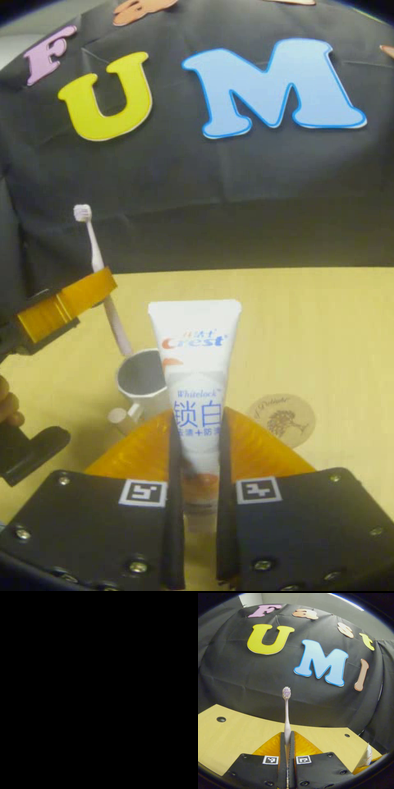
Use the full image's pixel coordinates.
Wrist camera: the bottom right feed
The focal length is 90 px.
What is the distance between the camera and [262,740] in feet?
1.035

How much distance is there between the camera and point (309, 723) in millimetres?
602

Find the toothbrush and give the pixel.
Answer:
(286,715)

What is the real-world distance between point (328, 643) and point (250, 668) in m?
0.579

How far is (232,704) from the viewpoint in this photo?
1.518ft

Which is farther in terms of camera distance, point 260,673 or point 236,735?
point 260,673

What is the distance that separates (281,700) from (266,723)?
0.194 metres

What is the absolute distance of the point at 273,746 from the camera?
0.282 feet

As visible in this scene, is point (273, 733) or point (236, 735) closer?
point (236, 735)

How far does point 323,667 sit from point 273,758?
1.945ft

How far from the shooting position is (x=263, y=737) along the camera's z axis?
0.344 m

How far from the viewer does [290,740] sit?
4.22 inches

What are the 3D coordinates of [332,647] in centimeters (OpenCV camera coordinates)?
(28.2, -36.8, 53.6)

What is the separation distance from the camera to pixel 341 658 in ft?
1.850

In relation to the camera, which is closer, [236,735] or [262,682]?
[236,735]

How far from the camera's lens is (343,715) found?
0.663 metres

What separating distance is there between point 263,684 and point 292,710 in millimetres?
271

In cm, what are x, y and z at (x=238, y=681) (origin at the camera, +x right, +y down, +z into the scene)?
(-35.9, -7.1, 46.1)
